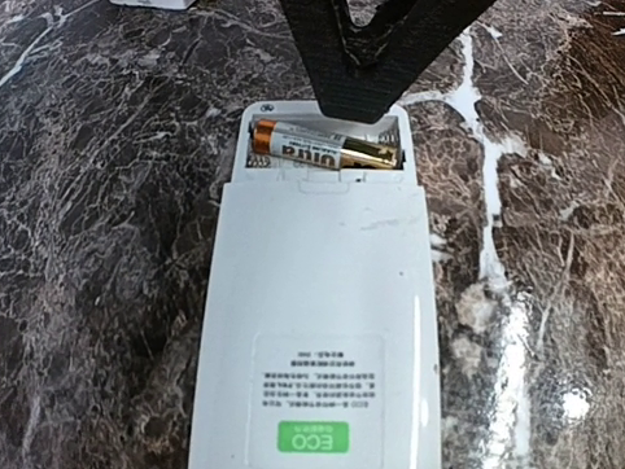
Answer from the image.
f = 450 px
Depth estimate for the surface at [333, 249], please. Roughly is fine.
108 millimeters.

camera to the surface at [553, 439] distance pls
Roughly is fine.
97 millimeters.

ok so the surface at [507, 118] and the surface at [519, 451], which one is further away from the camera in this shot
The surface at [507, 118].

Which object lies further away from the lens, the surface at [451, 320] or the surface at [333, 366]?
The surface at [451, 320].

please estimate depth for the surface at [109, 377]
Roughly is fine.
109 millimeters.

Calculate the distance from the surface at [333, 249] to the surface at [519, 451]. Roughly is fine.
72 millimeters.

